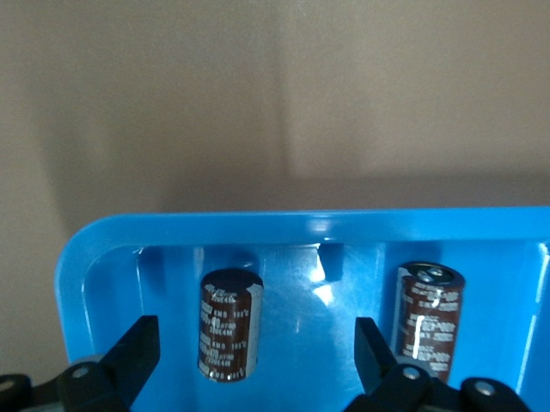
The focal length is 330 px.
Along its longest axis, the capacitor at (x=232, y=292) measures 5.3 cm.
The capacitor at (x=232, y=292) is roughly 2.8 cm across.
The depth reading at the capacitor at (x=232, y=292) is 14.9 cm.
